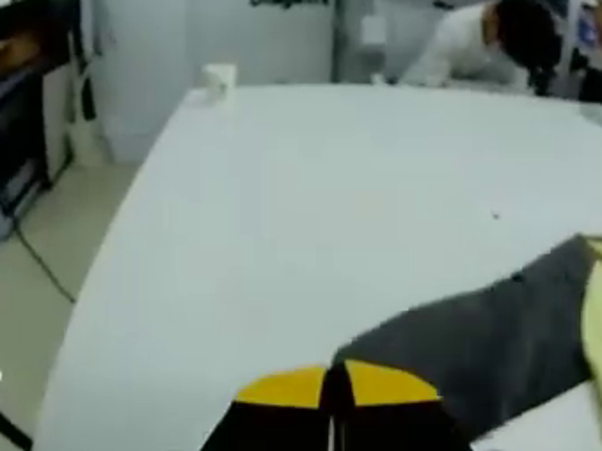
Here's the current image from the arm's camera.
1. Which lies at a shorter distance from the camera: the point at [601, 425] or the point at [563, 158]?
The point at [601, 425]
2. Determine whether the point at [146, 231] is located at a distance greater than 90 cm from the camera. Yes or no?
No
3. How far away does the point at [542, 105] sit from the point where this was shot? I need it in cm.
About 93.3 cm
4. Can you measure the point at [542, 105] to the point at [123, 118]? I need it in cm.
About 246.0 cm
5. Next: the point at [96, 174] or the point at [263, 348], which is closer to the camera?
The point at [263, 348]
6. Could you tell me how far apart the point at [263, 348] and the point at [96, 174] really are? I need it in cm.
About 227.0 cm
